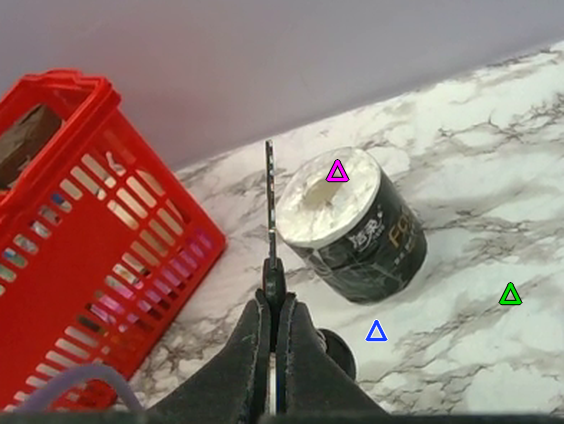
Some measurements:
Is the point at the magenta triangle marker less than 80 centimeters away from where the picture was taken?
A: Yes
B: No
A: Yes
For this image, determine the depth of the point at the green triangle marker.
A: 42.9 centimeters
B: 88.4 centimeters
A: 42.9 centimeters
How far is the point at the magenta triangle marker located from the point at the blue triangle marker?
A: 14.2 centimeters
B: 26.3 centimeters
A: 14.2 centimeters
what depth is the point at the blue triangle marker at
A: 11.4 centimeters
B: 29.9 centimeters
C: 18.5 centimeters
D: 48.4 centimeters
D: 48.4 centimeters
